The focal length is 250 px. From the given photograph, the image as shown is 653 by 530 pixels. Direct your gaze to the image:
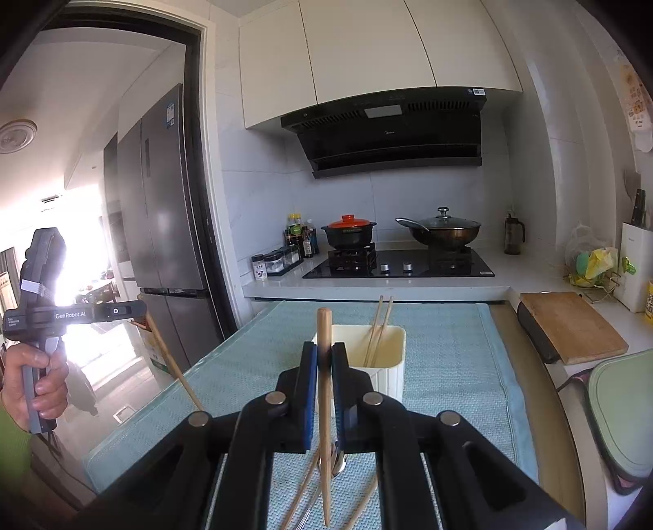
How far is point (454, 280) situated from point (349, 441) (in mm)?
821

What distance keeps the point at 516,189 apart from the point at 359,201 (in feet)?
2.779

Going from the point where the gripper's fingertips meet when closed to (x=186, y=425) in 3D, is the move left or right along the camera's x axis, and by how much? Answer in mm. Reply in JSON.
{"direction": "left", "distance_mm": 43}

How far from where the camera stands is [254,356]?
2.041 ft

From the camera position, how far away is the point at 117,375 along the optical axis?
1932 mm

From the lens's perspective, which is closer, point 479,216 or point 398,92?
point 398,92

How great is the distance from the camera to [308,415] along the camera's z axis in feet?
0.242

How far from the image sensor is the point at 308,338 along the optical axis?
26.76 inches

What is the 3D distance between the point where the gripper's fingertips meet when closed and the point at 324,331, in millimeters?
18

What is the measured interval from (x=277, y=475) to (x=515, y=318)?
71.2 cm

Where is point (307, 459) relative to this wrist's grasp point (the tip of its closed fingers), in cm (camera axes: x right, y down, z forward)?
(-2.3, 23.5, 18.4)

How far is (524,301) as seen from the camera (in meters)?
0.505

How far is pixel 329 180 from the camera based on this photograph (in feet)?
4.310

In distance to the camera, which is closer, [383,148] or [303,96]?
[303,96]

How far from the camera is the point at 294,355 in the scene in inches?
23.88

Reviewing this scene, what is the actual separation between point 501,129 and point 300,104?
101.1cm

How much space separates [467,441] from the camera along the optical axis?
5.5 cm

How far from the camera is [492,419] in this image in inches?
11.94

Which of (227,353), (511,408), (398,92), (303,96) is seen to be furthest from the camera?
(303,96)

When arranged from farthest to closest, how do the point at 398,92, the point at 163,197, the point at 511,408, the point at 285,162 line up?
the point at 285,162 → the point at 163,197 → the point at 398,92 → the point at 511,408

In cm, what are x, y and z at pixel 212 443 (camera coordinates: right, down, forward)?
(-3.3, 4.9, 5.9)

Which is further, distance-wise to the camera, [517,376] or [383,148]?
[383,148]

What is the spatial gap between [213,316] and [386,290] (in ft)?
2.566

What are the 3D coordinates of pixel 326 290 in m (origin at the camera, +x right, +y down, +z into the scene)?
(0.013, 0.028, 0.883)

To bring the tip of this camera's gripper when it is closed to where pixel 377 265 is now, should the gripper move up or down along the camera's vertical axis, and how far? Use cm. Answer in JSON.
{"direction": "up", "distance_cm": 10.8}

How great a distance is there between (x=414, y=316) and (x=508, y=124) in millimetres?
1072

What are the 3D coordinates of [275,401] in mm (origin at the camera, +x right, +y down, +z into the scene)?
(-16, 40, 76)
